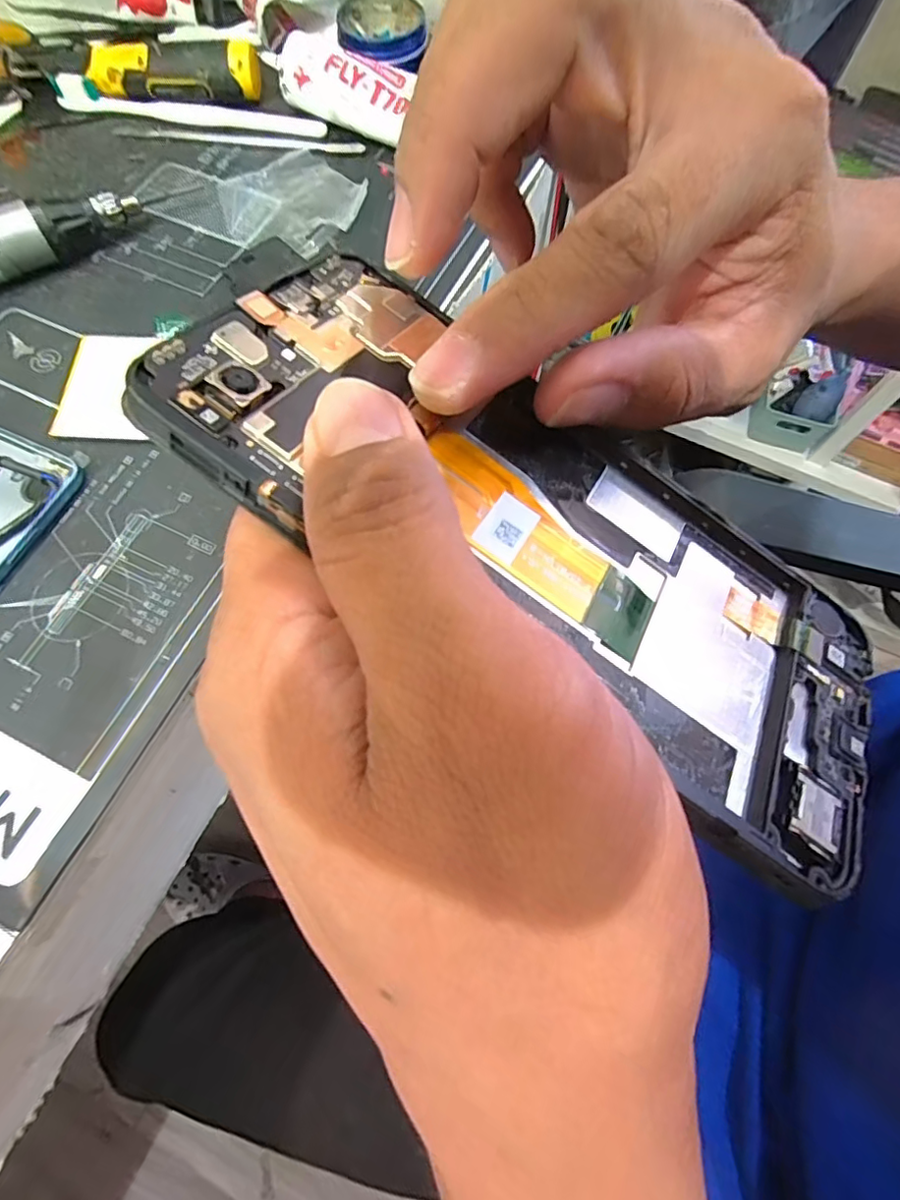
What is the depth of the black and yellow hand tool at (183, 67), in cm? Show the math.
Edge pixels: (84, 72), (260, 72)
Actual size across the view ≈ 11.7 cm
Apparent size = 260 - 84 = 176 px
Focal length ≈ 550 px
Depth = focal length × actual size / apparent size = 550 × 11.7 / 176 = 36.6 cm
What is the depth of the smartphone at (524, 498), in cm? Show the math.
Edge pixels: (130, 364), (857, 881)
Actual size across the view ≈ 19.6 cm
Apparent size = √((857 - 130)² + (881 - 364)²) = 892 px
Depth = focal length × actual size / apparent size = 550 × 19.6 / 892 = 12.1 cm
